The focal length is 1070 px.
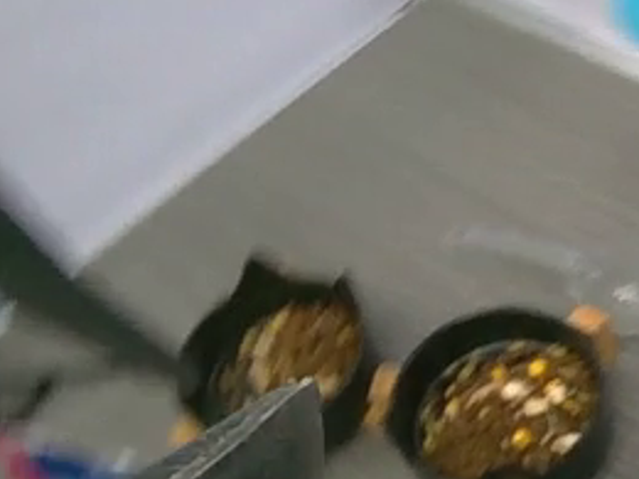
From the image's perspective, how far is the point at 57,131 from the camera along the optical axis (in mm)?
912

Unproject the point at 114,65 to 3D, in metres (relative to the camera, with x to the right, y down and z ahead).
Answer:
(-0.156, -0.138, 0.913)

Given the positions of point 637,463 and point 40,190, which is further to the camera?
point 40,190

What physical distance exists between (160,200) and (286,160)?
0.354 feet

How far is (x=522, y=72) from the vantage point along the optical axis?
870mm

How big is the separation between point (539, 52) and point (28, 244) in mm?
671

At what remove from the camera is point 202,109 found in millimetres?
966

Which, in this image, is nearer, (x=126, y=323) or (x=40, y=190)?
(x=126, y=323)

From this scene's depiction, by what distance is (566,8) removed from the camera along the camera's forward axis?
2.904 feet

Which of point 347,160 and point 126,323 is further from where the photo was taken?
point 347,160

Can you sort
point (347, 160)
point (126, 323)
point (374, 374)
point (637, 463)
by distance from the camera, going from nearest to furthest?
point (126, 323) → point (637, 463) → point (374, 374) → point (347, 160)

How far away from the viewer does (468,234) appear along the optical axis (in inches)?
30.42

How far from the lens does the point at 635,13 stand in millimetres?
436

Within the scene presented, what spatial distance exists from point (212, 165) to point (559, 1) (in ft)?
1.053

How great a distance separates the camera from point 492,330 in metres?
0.657

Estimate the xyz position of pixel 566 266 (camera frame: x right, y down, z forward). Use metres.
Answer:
(0.170, 0.018, 0.718)

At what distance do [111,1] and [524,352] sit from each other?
0.447 meters

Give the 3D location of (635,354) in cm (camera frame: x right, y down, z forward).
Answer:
(20.0, 7.3, 65.1)

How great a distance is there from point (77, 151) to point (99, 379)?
214 millimetres

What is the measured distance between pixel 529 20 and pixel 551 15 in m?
0.021

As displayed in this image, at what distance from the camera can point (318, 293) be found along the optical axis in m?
0.723

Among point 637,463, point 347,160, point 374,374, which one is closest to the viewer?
point 637,463

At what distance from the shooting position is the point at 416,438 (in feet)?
2.102
